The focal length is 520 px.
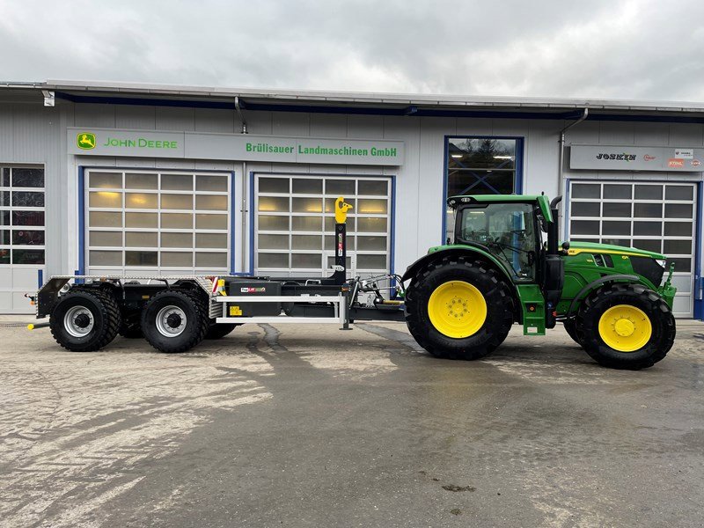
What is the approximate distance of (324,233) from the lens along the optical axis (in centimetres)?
1300

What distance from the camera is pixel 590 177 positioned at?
1303 centimetres

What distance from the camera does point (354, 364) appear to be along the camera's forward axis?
23.9ft

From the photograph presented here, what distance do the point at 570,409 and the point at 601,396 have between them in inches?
28.5

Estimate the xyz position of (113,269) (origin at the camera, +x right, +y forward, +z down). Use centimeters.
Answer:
(-581, 1263, 14)

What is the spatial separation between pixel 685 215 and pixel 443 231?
244 inches

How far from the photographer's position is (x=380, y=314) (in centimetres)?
837

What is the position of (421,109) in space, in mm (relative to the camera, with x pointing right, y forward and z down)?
(1674, 12578, -3742)

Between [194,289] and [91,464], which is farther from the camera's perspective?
[194,289]

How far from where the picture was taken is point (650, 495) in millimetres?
3396

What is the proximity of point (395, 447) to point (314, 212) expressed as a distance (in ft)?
30.5

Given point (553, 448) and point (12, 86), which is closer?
point (553, 448)

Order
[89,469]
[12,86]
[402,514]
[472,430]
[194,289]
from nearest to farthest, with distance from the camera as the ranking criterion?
[402,514], [89,469], [472,430], [194,289], [12,86]

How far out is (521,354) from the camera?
8148 mm

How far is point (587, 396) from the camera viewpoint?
5.71 meters

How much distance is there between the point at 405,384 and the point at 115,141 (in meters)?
9.77

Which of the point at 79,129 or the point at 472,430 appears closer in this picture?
the point at 472,430

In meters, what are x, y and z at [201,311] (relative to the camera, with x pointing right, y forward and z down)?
(-2.34, 8.09, 0.75)

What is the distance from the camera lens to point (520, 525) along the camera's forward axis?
3.01 metres

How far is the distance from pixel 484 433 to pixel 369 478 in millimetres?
1390

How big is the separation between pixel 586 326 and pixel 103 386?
20.1 feet

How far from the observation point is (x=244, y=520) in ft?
10.0

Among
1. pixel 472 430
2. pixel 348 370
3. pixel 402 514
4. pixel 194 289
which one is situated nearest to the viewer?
pixel 402 514
